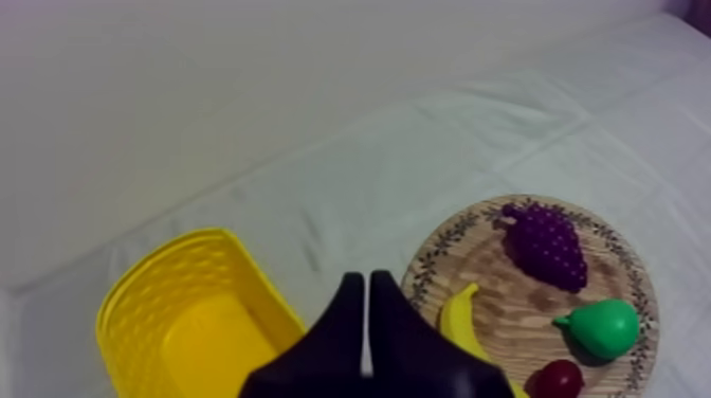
Give the 3D distance separating the spot at pixel x=528, y=311 and the bare pale wall @ x=265, y=74. [meters]
Answer:
0.455m
distance from camera to the spot at pixel x=491, y=62, in meters?
Answer:
0.712m
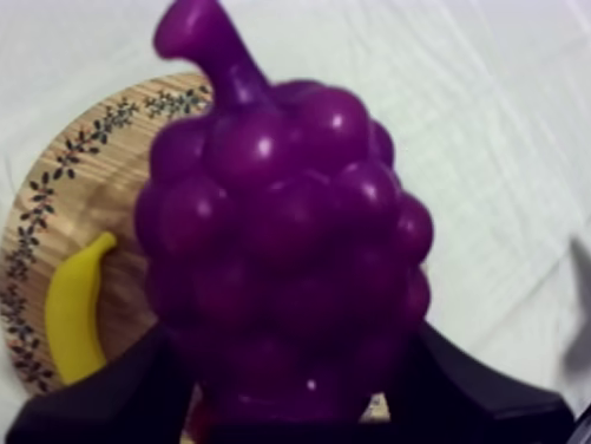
Give the 3D distance separating the spot at pixel x=10, y=324 and the board @ x=69, y=201. [meters]
Answer:
0.102m
distance from camera to the spot at pixel x=10, y=324, in meters?
Answer:
0.277m
